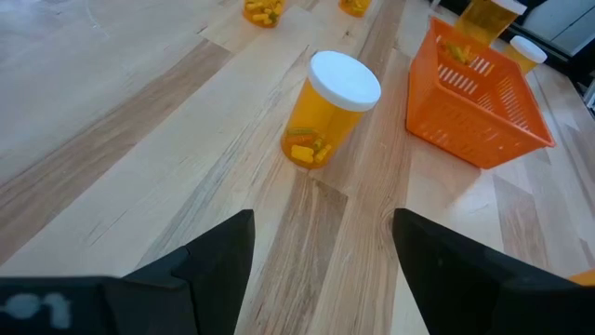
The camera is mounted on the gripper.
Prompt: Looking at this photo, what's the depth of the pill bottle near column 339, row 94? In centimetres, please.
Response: About 16 centimetres

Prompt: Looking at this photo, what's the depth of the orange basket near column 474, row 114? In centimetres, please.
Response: About 24 centimetres

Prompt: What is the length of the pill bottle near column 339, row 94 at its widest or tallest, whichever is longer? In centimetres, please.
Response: About 8 centimetres

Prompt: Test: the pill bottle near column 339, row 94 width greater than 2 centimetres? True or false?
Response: True

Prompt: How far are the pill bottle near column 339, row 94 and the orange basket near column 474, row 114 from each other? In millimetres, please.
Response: About 140 millimetres

